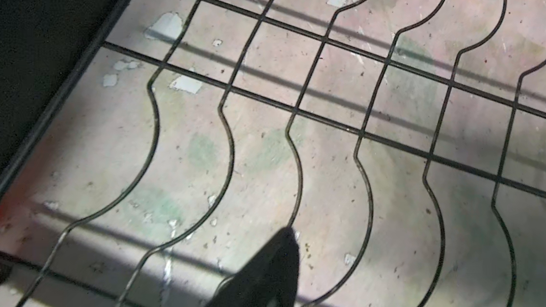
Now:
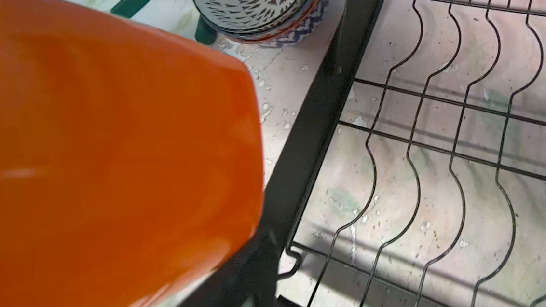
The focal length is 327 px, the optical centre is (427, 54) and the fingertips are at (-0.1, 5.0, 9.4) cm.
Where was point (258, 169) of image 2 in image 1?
out of view
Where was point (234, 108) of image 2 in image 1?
out of view
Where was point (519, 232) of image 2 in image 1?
[378, 228]
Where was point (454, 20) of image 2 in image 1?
out of view
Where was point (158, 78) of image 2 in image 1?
out of view
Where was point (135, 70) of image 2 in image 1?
out of view
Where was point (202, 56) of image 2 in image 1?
out of view
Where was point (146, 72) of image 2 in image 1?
out of view
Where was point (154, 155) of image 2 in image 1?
out of view
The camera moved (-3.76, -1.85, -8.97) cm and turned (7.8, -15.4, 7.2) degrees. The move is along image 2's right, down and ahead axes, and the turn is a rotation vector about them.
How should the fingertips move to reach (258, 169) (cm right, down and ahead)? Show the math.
In image 1: out of view, so can't triangulate
Depth ≈ 13.0 cm
Right of the camera ≈ -6.8 cm
Down from the camera ≈ 4.3 cm
From the fingertips = (right, down, depth) - fingertips = (-6.8, 4.3, 13.0) - (-0.1, 5.0, 9.4) = (-6.7, -0.7, 3.6) cm
Would the fingertips close on that exact spot? no
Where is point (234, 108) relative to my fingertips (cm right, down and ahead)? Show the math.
In image 1: out of view, so can't triangulate
Depth ≈ 12.9 cm
Right of the camera ≈ -7.7 cm
Down from the camera ≈ 2.0 cm
From the fingertips = (right, down, depth) - fingertips = (-7.7, 2.0, 12.9) - (-0.1, 5.0, 9.4) = (-7.6, -3.0, 3.5) cm
Would the fingertips close on that exact spot? no
